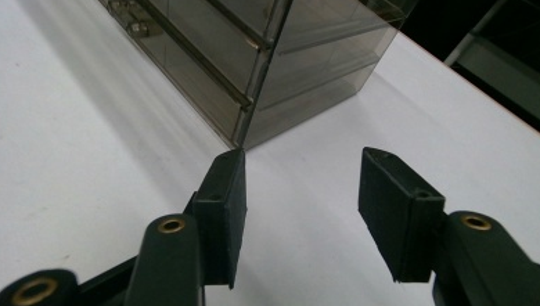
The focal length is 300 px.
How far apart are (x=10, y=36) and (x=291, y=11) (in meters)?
0.178

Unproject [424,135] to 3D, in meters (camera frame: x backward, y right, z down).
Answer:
(-0.243, 0.127, -0.015)

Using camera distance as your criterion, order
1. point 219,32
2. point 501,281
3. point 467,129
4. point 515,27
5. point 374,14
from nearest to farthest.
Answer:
point 501,281, point 219,32, point 374,14, point 467,129, point 515,27

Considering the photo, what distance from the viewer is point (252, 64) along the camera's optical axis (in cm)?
13.7

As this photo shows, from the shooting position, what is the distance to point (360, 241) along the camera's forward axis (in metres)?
0.162

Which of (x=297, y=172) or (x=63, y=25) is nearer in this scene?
(x=297, y=172)

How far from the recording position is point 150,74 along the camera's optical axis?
0.650ft

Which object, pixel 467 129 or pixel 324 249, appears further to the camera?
pixel 467 129

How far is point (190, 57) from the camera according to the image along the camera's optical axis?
17.1 centimetres

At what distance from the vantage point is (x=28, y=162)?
141mm

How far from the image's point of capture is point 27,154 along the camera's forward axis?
14.3cm

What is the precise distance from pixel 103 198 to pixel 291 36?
11.2 cm

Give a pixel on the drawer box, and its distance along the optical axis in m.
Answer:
(276, 61), 0.133 m

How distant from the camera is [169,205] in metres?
0.146

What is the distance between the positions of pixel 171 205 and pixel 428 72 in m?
0.305

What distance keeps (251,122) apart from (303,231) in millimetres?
63

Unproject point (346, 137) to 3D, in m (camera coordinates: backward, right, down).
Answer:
(-0.214, 0.055, -0.011)

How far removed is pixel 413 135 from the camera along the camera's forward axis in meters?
0.238
